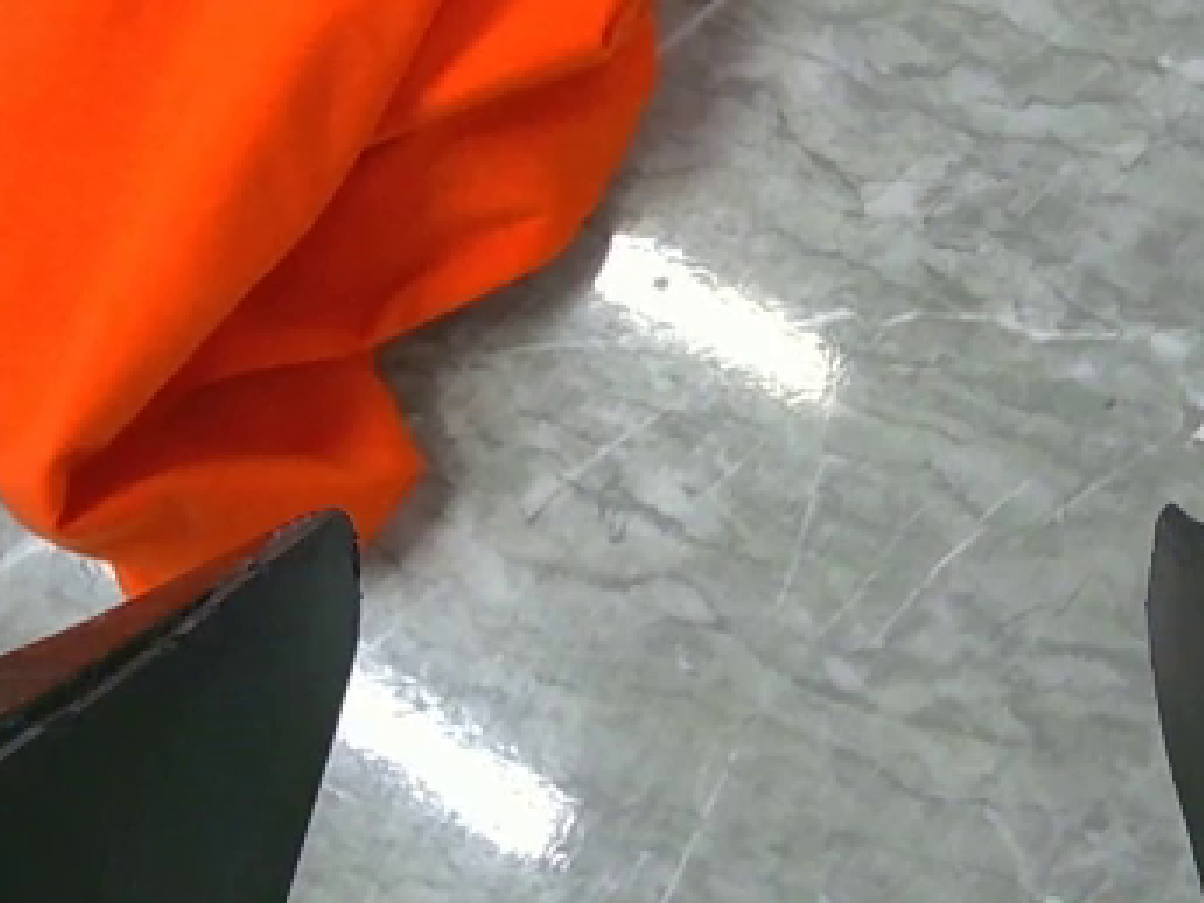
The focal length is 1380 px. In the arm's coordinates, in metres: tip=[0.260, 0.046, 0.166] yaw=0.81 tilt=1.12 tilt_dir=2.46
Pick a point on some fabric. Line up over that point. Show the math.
Fabric: pixel (250, 36)
Going straight down, the gripper lands at: (896, 630)
Offset right in the image ≈ -0.122 m
Offset up in the image ≈ 0.115 m
Image right, in the arm's axes = (cos(yaw), sin(yaw)) = (cos(0.81), sin(0.81)) = (0.689, 0.724)
Image up, in the arm's axes = (-sin(yaw), cos(yaw)) = (-0.724, 0.689)
Move = offset right · image right + offset up · image up = -0.122 · (0.689, 0.724) + 0.115 · (-0.724, 0.689) = (-0.167, -0.009) m
New position = tip + move = (0.260, 0.046) + (-0.167, -0.009) = (0.093, 0.037) m
Distance to move = √((-0.167)² + (-0.009)²) = 0.167 m
Lined up before moving (within 0.02 m)? 0.167 ≥ 0.02, so no
